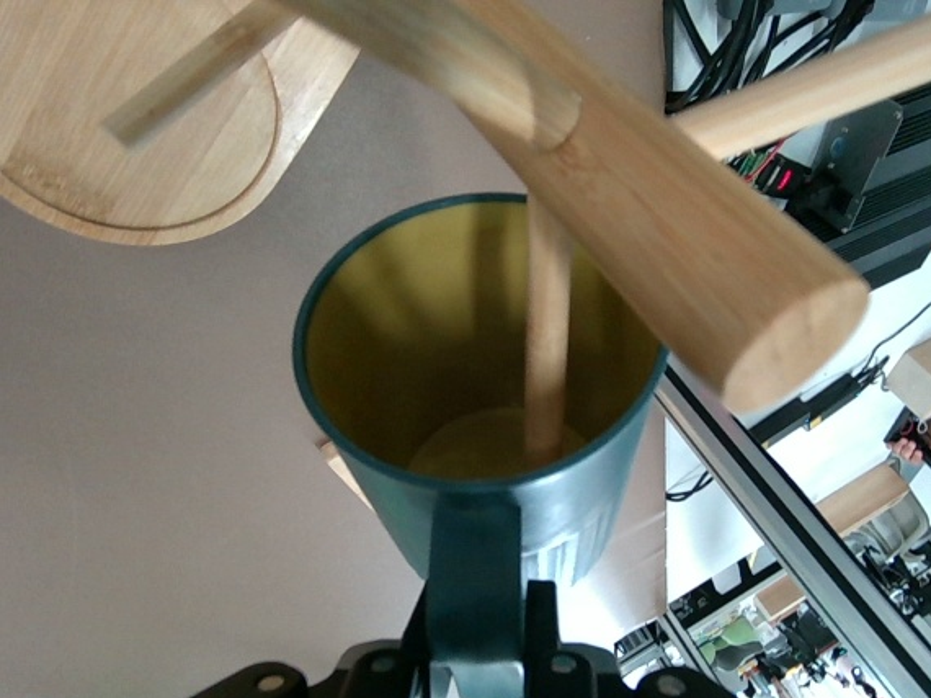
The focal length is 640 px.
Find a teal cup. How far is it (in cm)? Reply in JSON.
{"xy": [412, 319], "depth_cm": 18.0}
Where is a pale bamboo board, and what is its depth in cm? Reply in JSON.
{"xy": [77, 58], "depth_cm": 25.4}
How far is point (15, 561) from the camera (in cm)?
44.6
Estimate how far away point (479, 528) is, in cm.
12.1
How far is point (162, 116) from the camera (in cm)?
16.1
